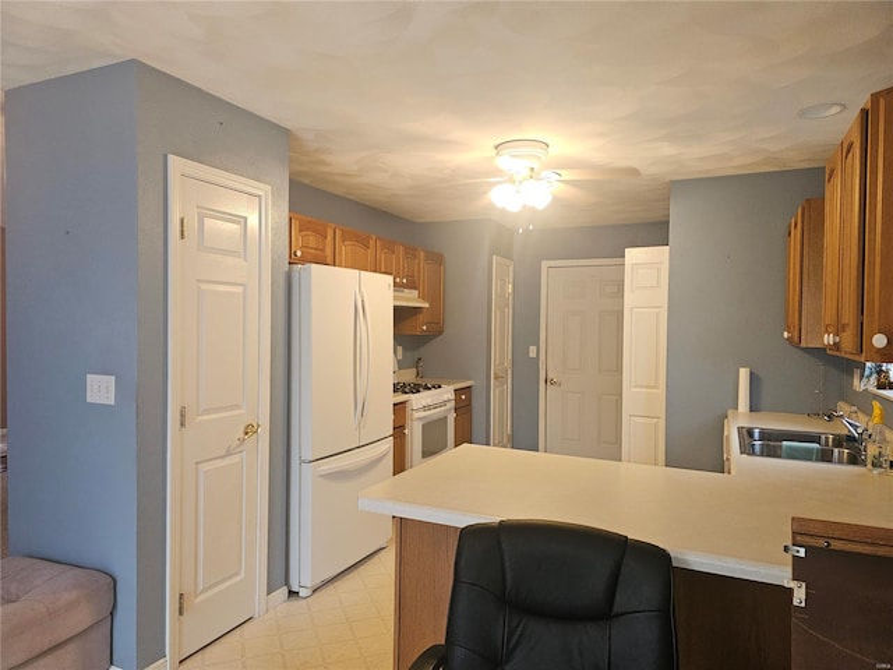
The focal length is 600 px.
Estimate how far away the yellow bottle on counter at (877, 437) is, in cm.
236.7
